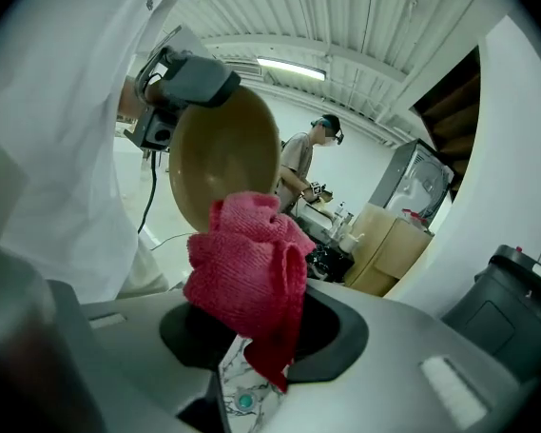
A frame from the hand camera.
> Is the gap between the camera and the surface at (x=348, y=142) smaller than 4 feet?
No.
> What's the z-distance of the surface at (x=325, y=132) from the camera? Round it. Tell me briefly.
I'd say 3 feet.
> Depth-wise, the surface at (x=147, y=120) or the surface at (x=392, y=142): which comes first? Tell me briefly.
That's the surface at (x=147, y=120).
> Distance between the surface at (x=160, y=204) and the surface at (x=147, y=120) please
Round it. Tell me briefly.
It's about 7 feet.
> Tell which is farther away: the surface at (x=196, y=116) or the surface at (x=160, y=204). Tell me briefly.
The surface at (x=160, y=204) is the more distant one.
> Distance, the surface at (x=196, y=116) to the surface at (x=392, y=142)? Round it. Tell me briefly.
Roughly 12 feet.
